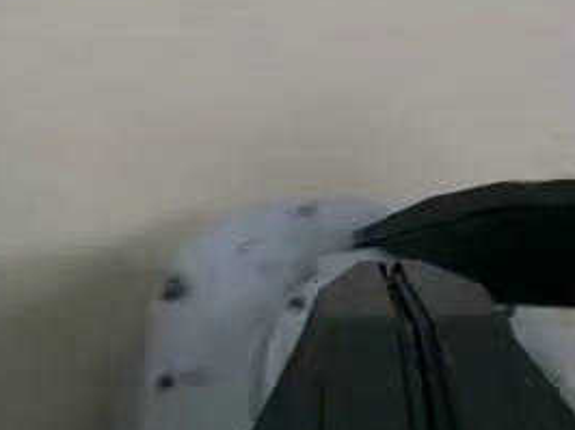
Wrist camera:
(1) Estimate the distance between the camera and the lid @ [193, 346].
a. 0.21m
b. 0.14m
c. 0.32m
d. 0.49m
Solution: b
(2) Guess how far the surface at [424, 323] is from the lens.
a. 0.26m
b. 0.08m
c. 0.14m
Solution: b
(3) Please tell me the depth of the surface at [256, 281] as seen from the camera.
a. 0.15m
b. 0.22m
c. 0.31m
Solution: a
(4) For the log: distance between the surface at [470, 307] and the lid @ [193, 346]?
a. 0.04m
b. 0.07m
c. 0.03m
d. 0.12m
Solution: b
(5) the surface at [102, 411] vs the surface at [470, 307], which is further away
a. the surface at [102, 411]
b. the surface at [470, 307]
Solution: a
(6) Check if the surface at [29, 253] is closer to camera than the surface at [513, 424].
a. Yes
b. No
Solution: b
